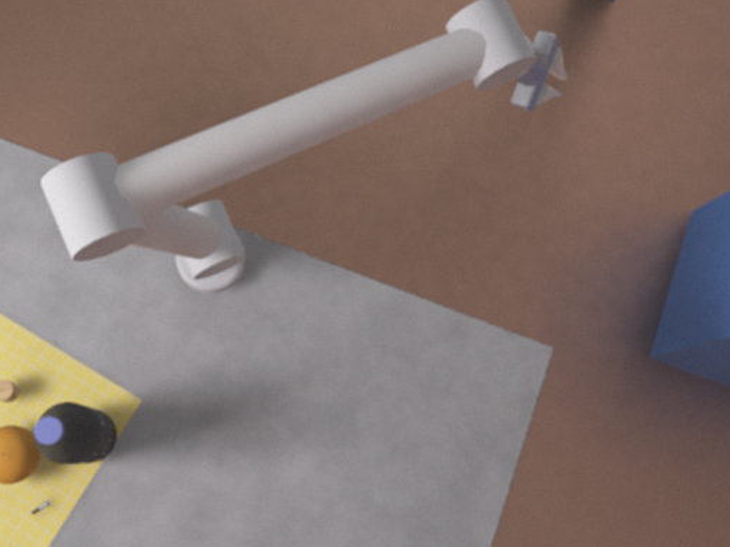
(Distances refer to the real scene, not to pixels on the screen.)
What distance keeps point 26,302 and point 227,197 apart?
2.680 ft

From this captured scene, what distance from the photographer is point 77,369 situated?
1.396 meters

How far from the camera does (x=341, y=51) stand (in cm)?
226.9

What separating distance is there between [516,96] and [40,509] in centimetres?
85.7

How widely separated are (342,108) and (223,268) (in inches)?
14.75

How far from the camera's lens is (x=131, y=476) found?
1380 millimetres

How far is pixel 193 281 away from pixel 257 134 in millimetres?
458

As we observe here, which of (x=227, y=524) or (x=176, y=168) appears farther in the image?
(x=227, y=524)

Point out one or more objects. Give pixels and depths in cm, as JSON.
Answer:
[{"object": "bottle", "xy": [74, 433], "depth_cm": 115.7}, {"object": "cylinder", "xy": [4, 391], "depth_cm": 133.6}]

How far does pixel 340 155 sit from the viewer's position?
222.2cm

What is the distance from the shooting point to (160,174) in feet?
3.136

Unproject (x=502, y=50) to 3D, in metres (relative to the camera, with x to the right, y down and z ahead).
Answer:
(0.155, -0.252, 1.103)

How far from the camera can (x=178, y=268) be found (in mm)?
1410

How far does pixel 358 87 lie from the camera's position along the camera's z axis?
104.5 cm

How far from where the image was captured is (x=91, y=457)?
125.9 cm

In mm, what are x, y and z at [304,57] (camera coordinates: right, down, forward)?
(-141, -501, 2256)
